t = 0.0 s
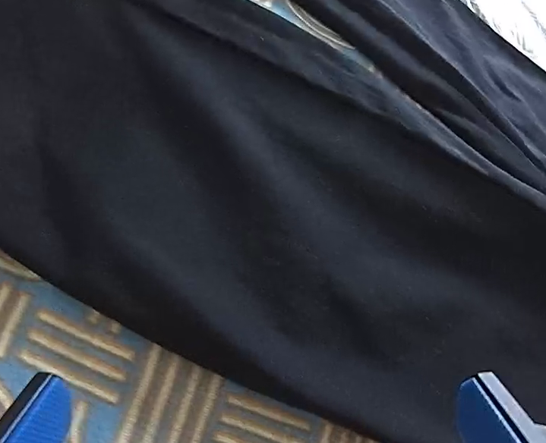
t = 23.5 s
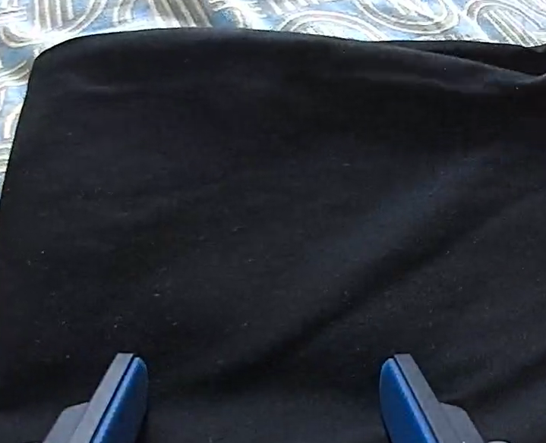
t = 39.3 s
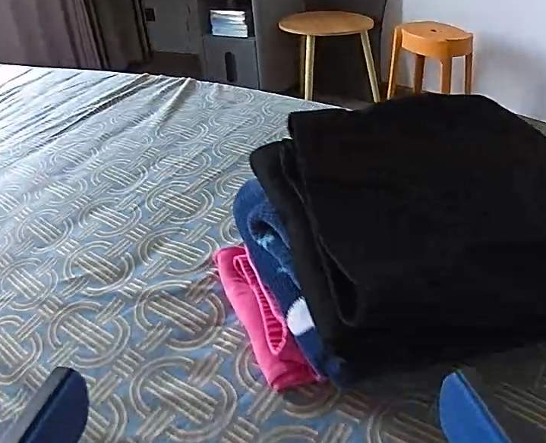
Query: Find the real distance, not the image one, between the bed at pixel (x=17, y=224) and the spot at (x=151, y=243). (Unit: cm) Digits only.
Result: 22.1
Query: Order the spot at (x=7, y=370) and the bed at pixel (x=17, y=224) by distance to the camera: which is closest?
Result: spot at (x=7, y=370)
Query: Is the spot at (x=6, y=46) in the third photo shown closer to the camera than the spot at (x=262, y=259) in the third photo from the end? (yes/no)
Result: no
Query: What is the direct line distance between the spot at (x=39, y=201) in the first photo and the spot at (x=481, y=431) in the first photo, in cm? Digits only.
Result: 14.1
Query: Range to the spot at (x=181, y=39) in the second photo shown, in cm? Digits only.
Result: 16.6
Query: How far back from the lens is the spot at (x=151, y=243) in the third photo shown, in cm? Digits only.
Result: 52.2
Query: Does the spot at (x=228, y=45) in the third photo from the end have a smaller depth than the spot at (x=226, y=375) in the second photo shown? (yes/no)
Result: no
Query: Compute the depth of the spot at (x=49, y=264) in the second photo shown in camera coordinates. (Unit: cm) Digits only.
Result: 12.7
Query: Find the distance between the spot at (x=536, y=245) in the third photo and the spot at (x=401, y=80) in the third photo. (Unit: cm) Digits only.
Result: 202.2
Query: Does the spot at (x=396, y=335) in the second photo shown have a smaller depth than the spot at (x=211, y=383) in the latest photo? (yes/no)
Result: yes
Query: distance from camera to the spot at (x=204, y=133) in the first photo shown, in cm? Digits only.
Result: 17.0
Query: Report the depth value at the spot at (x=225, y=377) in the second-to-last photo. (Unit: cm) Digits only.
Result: 11.9
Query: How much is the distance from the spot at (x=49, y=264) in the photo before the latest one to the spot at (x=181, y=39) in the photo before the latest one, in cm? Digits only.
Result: 9.6
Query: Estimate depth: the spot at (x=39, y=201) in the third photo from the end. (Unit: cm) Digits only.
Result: 13.5
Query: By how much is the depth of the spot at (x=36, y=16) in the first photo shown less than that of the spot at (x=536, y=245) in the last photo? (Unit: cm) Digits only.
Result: 13.5
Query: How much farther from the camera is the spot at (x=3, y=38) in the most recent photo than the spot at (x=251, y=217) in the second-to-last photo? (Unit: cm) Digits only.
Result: 185.9
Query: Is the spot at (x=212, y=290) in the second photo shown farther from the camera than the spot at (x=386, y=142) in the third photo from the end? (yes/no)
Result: no
